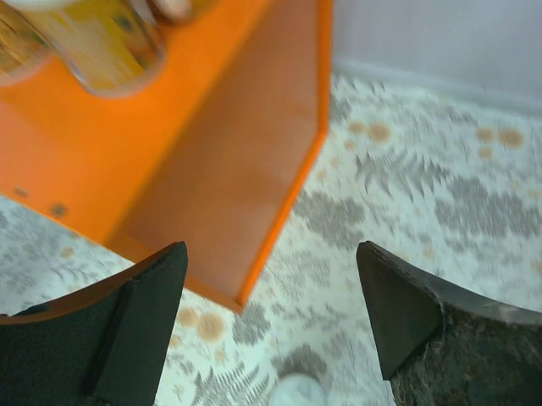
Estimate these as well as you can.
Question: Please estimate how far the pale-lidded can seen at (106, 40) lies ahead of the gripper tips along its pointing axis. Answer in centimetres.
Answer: ~10.8 centimetres

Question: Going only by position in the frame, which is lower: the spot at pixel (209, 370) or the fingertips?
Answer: the spot at pixel (209, 370)

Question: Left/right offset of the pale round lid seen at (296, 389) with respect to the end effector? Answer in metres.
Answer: 0.027 metres to the right

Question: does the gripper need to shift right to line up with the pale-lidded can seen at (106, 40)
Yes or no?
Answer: no

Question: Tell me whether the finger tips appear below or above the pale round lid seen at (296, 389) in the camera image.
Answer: above

